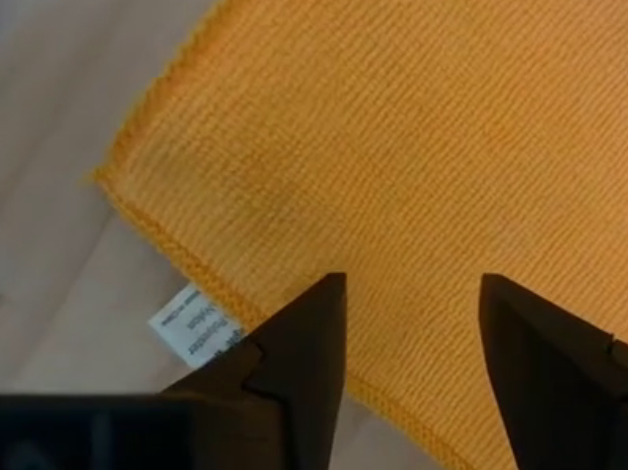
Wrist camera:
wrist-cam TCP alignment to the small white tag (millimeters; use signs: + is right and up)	-53, -11
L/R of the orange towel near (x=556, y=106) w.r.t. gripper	right
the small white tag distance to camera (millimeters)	121
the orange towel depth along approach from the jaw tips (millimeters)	37
